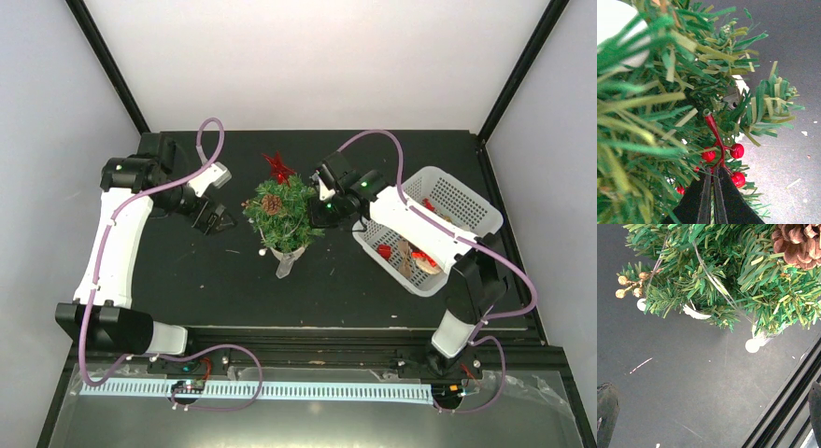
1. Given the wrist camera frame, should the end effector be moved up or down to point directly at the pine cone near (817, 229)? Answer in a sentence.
That's a move up.
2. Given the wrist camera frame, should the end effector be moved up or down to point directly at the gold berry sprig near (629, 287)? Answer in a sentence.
That's a move up.
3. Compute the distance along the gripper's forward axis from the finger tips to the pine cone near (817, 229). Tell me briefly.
Looks like 1.5 inches.
